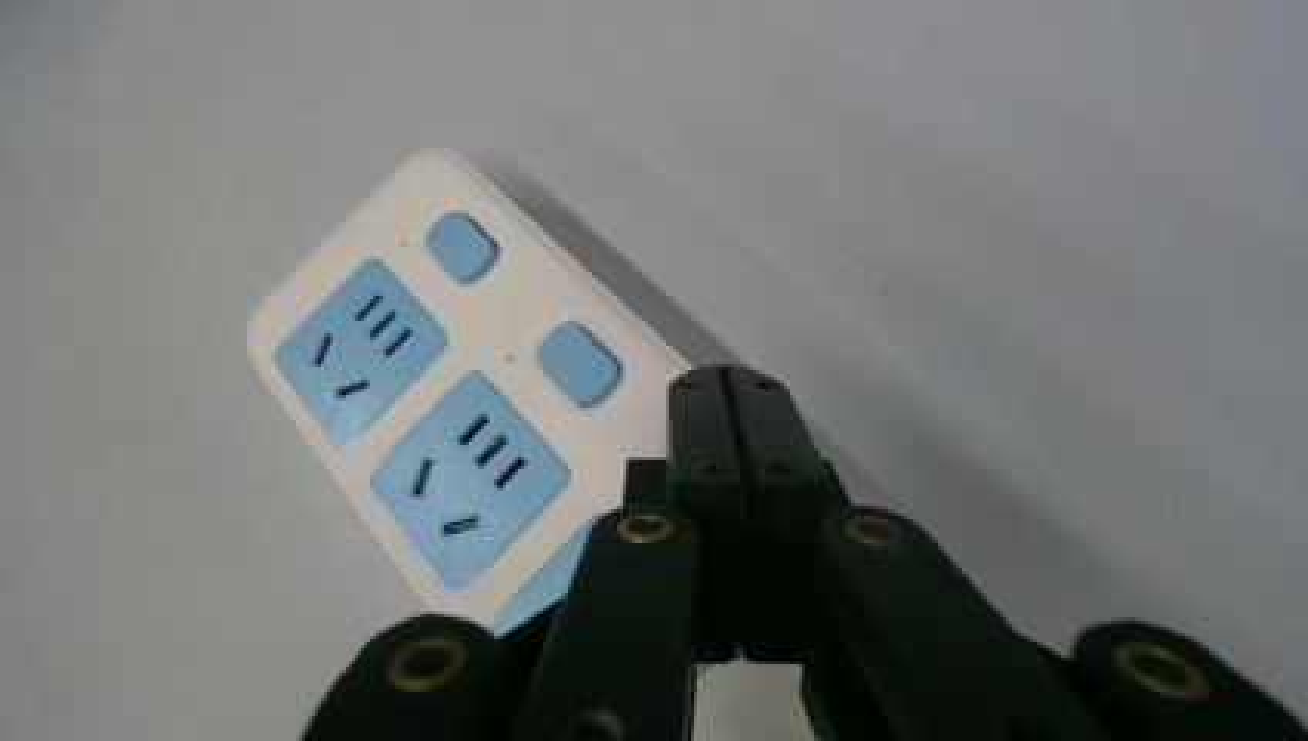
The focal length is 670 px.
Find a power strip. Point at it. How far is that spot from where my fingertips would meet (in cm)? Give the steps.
Where the fingertips would meet: pixel (705, 409), depth ≈ 11.2 cm
Power strip: pixel (464, 372), depth ≈ 14.3 cm
Forward = object depth - fingertip depth = 14.3 - 11.2 = 3.1 cm
Right of the fingertips ≈ -4.9 cm
Down from the fingertips ≈ -0.6 cm
Total distance = √(forward² + right² + down²) = √(3.1² + (-4.9)² + (-0.6)²) = 5.8 cm
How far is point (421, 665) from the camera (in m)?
0.06
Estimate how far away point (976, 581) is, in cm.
13.6
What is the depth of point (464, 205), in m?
0.16
